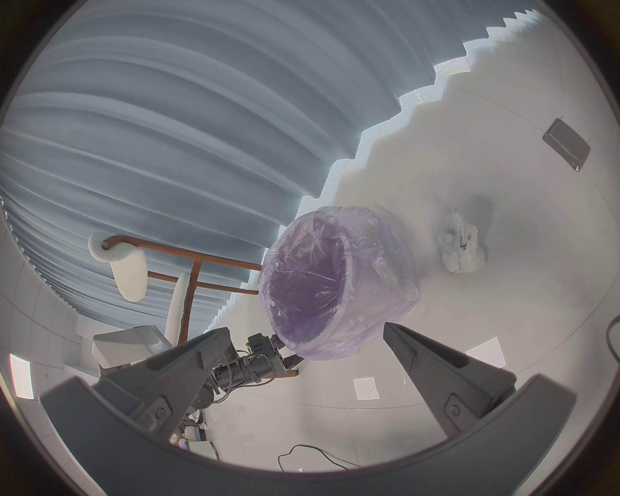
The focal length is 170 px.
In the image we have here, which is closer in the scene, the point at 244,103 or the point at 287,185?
the point at 244,103

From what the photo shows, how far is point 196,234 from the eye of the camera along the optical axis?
747mm

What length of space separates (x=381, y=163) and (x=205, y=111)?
55.7 cm

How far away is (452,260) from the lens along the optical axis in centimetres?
25.4

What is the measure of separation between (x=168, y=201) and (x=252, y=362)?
0.683 meters

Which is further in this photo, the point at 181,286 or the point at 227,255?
the point at 227,255

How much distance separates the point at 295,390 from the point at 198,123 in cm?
94.2

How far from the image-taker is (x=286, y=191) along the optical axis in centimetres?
71.0

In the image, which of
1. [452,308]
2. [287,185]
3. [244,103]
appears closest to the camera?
[452,308]

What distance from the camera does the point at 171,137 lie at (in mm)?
407

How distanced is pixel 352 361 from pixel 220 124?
0.764m

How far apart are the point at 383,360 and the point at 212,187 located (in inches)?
29.72

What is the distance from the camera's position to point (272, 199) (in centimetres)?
68.6

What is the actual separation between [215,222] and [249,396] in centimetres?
98.2

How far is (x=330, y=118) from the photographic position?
1.520 feet

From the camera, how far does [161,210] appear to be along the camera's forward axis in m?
0.545

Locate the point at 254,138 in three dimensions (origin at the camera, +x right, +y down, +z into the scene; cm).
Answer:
(-17.6, -35.2, 46.0)

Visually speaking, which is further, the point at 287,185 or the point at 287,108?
the point at 287,185

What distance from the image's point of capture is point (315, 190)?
655mm

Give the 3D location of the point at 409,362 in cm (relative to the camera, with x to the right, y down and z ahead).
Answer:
(4.7, 5.3, 6.2)

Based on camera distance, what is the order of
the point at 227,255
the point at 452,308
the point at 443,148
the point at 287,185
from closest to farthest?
the point at 452,308, the point at 443,148, the point at 287,185, the point at 227,255

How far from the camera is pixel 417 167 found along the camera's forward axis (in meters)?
0.364

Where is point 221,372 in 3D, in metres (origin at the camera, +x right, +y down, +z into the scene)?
(-0.186, 0.260, 0.279)
